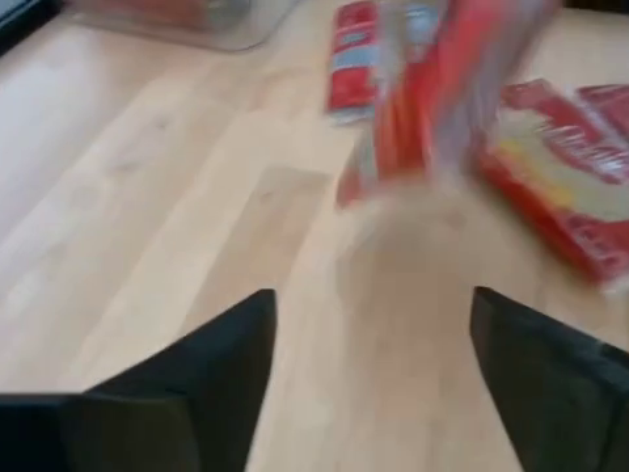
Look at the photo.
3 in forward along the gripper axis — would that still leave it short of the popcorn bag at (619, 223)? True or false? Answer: True.
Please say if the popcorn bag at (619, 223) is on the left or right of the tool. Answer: right
